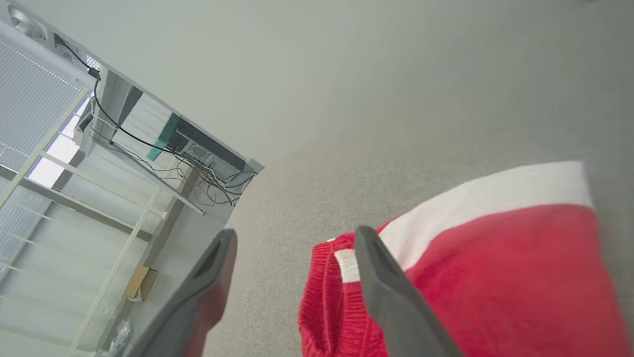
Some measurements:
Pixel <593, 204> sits 160 mm from the camera.
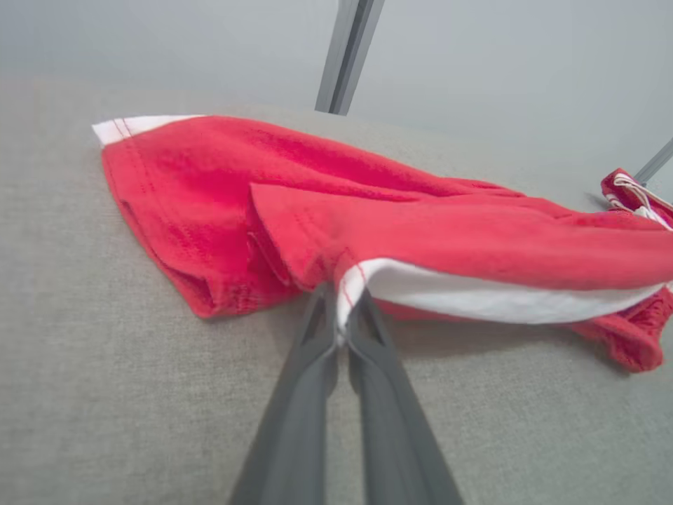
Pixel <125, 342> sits 136 mm from the camera.
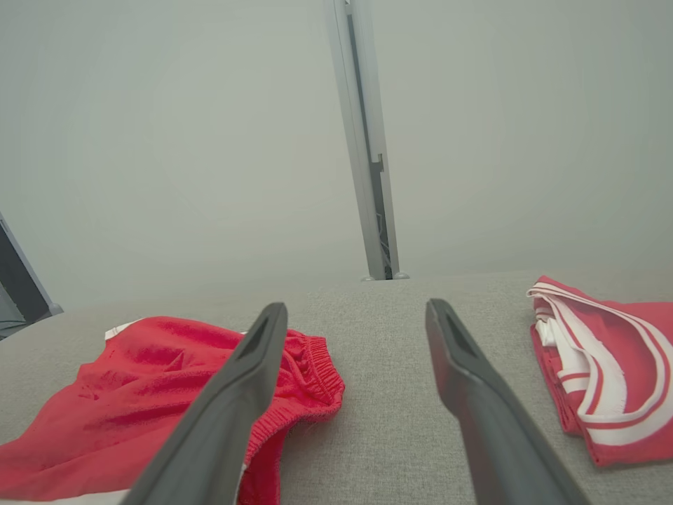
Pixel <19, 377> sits 421 mm from the camera.
